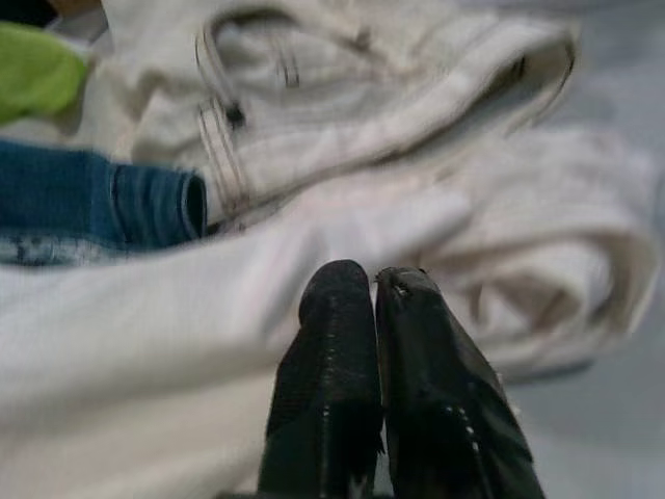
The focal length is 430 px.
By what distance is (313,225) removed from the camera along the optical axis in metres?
0.123

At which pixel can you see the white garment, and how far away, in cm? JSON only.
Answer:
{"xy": [188, 313], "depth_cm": 10.4}

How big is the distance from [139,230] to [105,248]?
20 millimetres

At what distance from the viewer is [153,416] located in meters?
0.100

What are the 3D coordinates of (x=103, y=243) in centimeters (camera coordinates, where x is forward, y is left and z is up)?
(18.0, 10.0, 0.4)

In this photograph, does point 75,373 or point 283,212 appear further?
point 283,212

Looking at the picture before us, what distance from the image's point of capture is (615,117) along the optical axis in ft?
0.625

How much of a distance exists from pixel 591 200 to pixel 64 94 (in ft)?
1.073

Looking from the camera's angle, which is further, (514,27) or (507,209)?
(514,27)

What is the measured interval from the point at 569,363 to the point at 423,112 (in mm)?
127

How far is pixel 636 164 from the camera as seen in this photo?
152mm

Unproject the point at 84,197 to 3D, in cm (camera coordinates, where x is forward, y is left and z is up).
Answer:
(18.3, 11.0, 2.4)

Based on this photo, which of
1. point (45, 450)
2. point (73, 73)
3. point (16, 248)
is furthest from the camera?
point (73, 73)

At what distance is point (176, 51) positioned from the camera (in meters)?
0.195

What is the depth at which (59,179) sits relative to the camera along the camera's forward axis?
0.186 meters

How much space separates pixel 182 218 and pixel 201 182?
0.064ft

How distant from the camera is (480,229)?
0.136 metres

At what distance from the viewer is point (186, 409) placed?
0.330 ft
